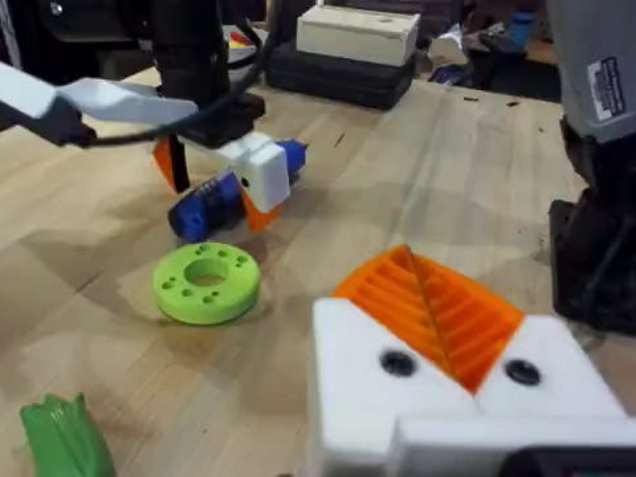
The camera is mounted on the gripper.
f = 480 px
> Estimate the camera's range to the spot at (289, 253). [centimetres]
It's roughly 46.8 centimetres from the lens.
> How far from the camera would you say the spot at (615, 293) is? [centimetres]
Depth: 43.4 centimetres.
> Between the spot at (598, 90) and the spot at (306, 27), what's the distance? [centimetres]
Roughly 55.4 centimetres.
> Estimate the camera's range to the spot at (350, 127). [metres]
Estimated at 0.731 metres.
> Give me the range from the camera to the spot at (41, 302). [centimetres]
That's 38.7 centimetres.
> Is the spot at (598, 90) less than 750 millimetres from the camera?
Yes.
